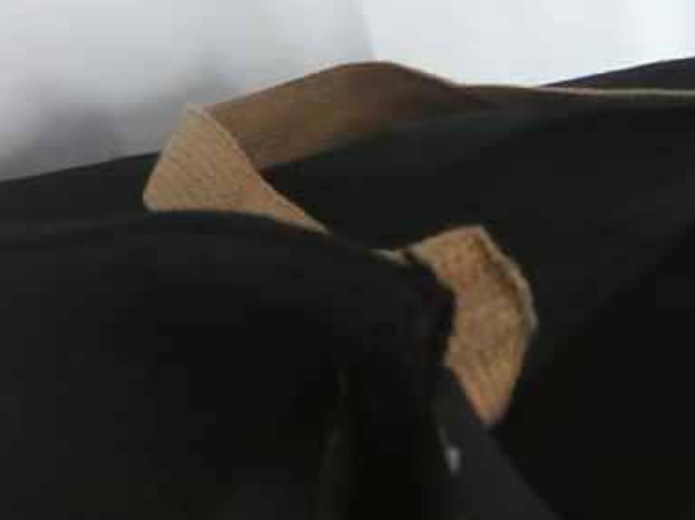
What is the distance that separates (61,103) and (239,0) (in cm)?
6.8

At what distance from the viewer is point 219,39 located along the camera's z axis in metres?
0.260

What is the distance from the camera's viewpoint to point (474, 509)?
0.085m

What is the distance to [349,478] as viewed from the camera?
0.094 metres

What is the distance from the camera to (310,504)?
0.085 meters

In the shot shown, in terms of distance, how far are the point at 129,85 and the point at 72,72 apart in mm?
16

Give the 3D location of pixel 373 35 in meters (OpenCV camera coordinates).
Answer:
(0.009, -0.078, 0.308)

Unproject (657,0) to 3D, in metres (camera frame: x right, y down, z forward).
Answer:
(0.161, -0.134, 0.458)

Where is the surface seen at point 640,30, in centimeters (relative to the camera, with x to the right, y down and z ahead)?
(14.7, -11.5, 44.4)

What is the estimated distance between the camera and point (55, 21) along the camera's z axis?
223 millimetres

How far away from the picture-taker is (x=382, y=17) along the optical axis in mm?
312

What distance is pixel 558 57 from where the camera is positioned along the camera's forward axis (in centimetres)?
39.3

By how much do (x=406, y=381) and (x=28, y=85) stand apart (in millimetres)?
156

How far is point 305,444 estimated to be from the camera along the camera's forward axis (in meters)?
0.096

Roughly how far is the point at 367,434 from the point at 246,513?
0.071 feet

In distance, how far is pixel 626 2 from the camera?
17.18 inches
